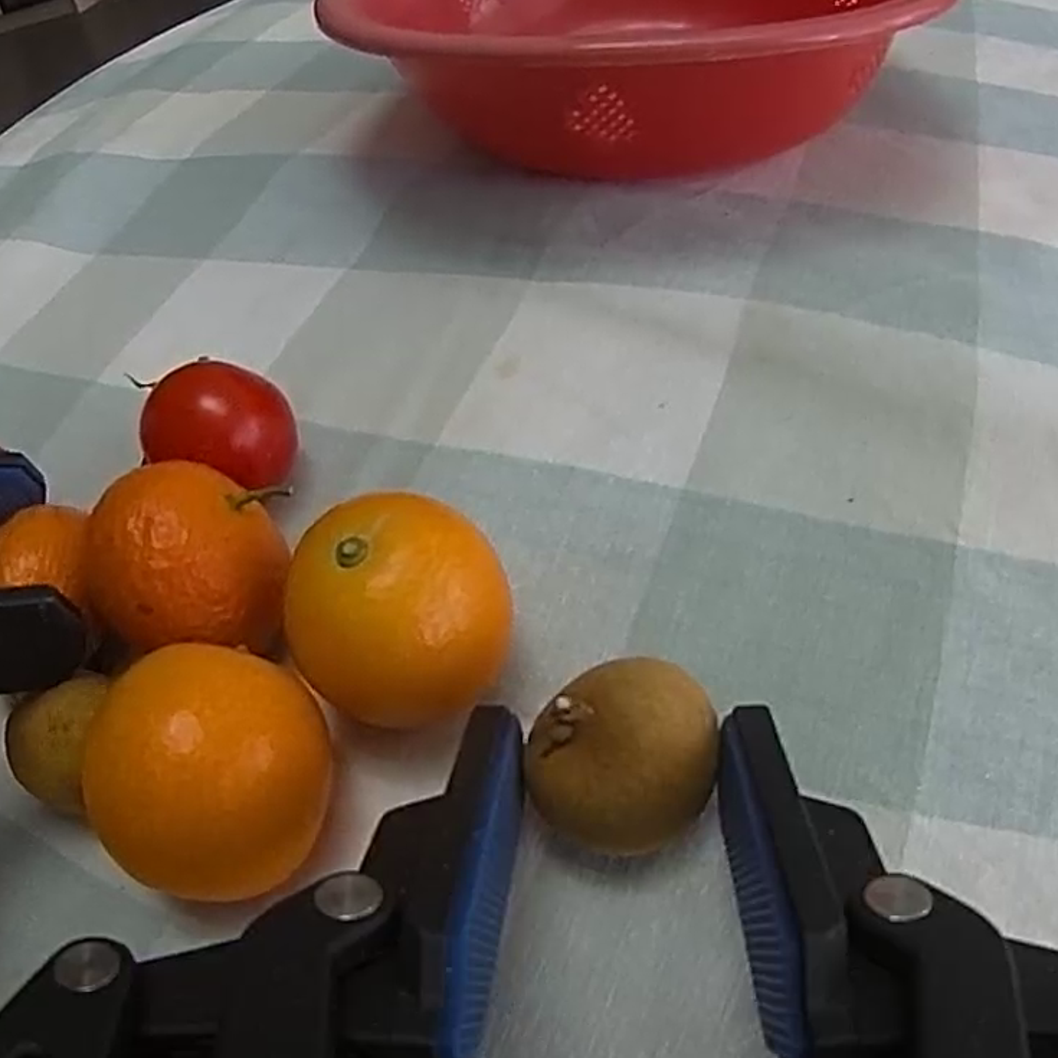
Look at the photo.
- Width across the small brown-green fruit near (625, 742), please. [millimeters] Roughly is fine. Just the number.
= 24
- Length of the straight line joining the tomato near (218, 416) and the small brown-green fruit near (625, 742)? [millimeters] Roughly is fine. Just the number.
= 102
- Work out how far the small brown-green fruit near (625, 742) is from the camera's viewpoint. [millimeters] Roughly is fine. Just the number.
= 111
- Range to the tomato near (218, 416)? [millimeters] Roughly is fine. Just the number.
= 156
